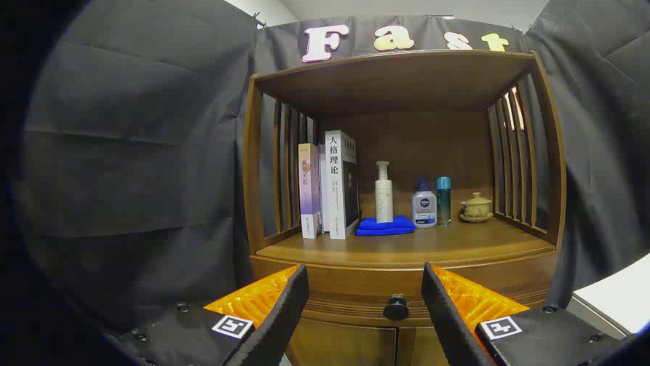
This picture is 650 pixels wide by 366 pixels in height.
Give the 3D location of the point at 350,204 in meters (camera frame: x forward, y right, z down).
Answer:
(0.561, 0.059, 0.060)

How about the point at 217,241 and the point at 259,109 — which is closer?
the point at 259,109

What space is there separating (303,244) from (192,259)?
0.579 m

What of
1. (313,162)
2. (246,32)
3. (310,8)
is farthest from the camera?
(310,8)

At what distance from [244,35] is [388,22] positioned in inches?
37.28

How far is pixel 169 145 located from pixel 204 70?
44.9 cm

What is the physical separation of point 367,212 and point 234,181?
22.52 inches

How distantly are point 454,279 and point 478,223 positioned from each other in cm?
50.5

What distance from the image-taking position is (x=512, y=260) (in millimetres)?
265

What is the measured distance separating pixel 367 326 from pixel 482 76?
58.9 centimetres

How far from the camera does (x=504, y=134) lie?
1.503 feet

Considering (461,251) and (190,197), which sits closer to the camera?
(461,251)

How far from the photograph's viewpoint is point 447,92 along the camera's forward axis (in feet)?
1.568

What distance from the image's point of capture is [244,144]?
41.7 centimetres

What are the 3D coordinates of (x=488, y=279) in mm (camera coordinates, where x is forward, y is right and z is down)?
(276, 240, 179)

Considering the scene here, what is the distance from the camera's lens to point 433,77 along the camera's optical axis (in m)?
0.404

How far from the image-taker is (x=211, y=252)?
32.43 inches

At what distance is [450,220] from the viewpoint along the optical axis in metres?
0.537

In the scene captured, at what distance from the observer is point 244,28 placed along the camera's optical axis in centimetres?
114.1

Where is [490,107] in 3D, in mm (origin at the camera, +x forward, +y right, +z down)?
(522, 459, -248)

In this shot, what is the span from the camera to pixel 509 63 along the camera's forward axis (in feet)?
0.944

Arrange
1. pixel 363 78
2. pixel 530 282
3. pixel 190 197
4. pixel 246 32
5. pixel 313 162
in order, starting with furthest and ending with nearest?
pixel 246 32 → pixel 190 197 → pixel 313 162 → pixel 363 78 → pixel 530 282

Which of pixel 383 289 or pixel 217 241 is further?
pixel 217 241
